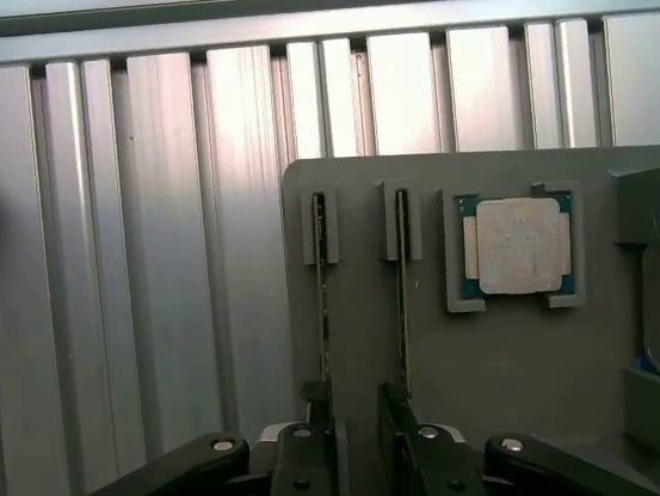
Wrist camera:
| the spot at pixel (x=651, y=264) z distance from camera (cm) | 21.5 |
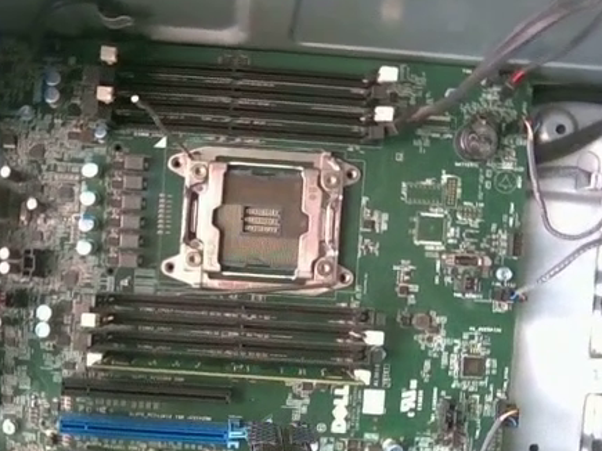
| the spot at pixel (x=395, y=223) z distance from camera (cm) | 30.6 |
